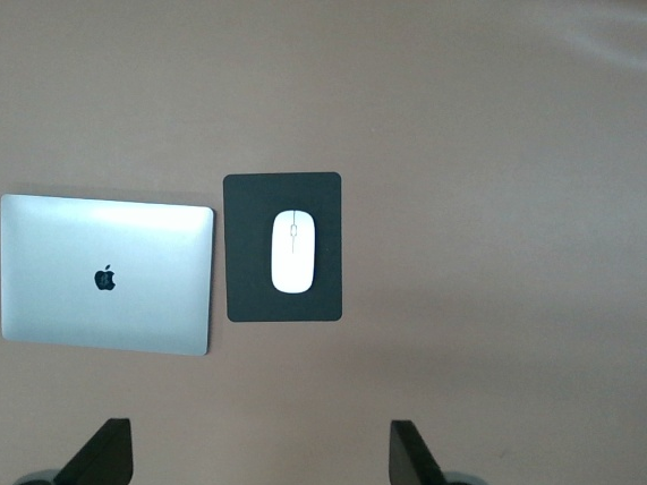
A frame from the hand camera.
Q: Judging by the photo, is the mouse more to the left or more to the right than the laptop?
A: right
Q: Looking at this image, is the mouse narrow enough for a gripper whose fingers open to 1 inch?
A: no
